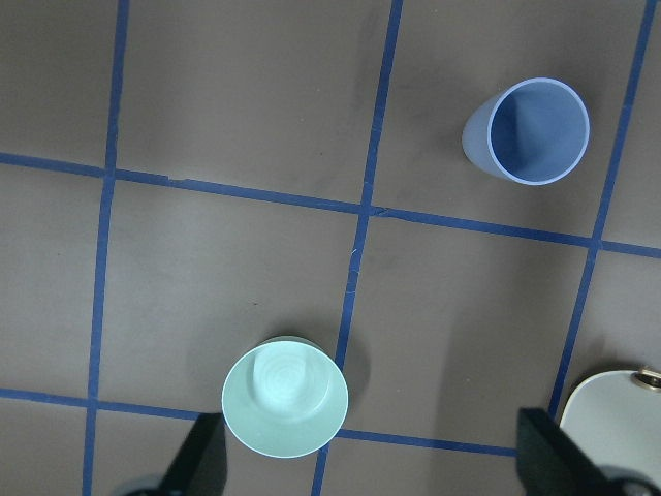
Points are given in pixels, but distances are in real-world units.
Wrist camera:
(1) How much distance lies between point (67, 297) and point (547, 17), point to point?
Solution: around 52.6 cm
(2) i need the depth for point (483, 162)
Solution: around 39.9 cm
(3) How far is point (547, 17) from where the picture was taken?
Solution: around 44.0 cm
(4) Depth to point (595, 134), please.
Solution: around 46.2 cm
